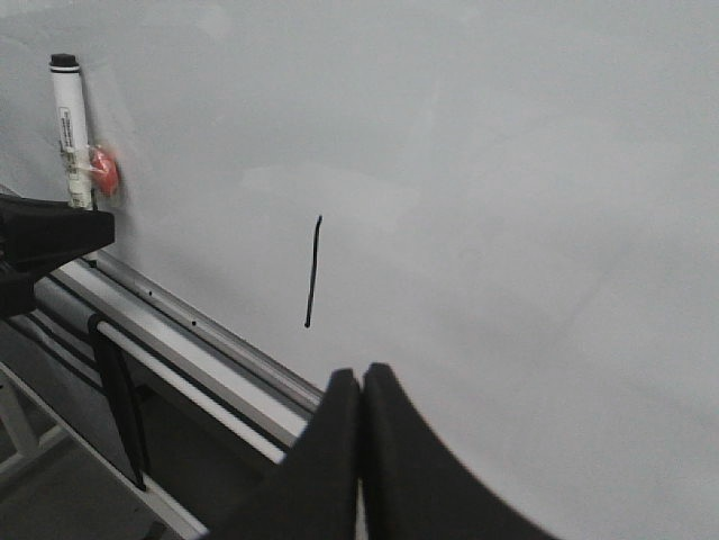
### Tell me the distance from the viewpoint to the spot at (x=327, y=137). (in inches) Answer in a sentence.
The distance from the camera to the spot at (x=327, y=137) is 9.5 inches.

### What's the distance from my viewpoint to the spot at (x=30, y=343), in inches? Answer in a sentence.
From the viewpoint of this photo, the spot at (x=30, y=343) is 26.6 inches away.

### What's farther from the viewpoint: the spot at (x=18, y=495) or the spot at (x=403, y=216)? Answer in a sentence.
Of the spot at (x=18, y=495) and the spot at (x=403, y=216), the camera is farther from the spot at (x=18, y=495).

### Depth reading at the spot at (x=183, y=171), in inches? Answer in a sentence.
From where the picture was taken, the spot at (x=183, y=171) is about 12.4 inches away.

### does the spot at (x=637, y=332) sit closer to the lens than the spot at (x=251, y=84) does
(yes/no)
yes

### What is the direct line distance between the spot at (x=403, y=216) and the spot at (x=183, y=171), in inches? Answer in a sentence.
Going straight from the spot at (x=403, y=216) to the spot at (x=183, y=171) covers 5.7 inches.

### Estimate the real-world distance between the spot at (x=637, y=332) and the spot at (x=30, y=343). (in inches) Answer in a sentence.
The spot at (x=30, y=343) lies at a distance from the spot at (x=637, y=332) of about 27.4 inches.

